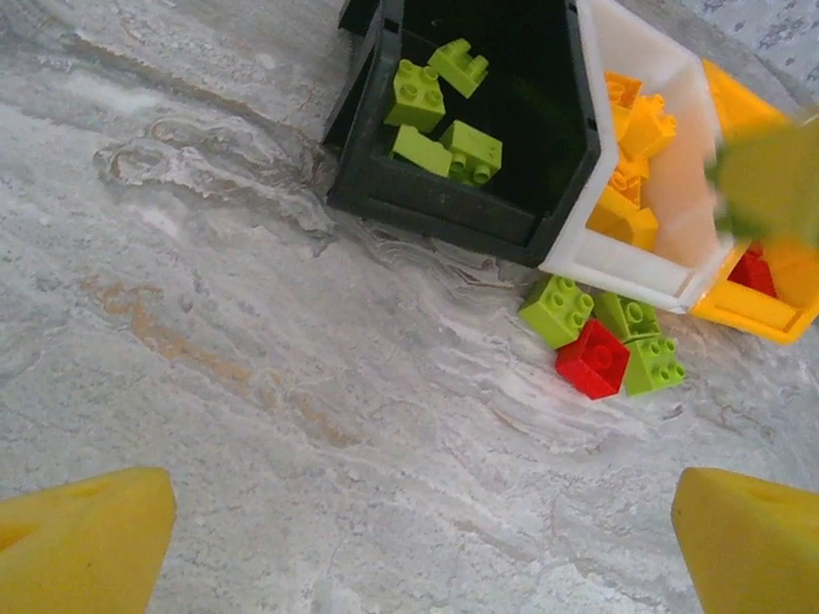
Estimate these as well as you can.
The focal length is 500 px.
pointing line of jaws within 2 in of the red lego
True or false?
false

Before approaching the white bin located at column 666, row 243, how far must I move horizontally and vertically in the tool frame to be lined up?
right: 6.4 in; down: 1.3 in

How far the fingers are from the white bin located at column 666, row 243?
12.0 in

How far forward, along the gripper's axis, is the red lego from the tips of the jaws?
6.5 in

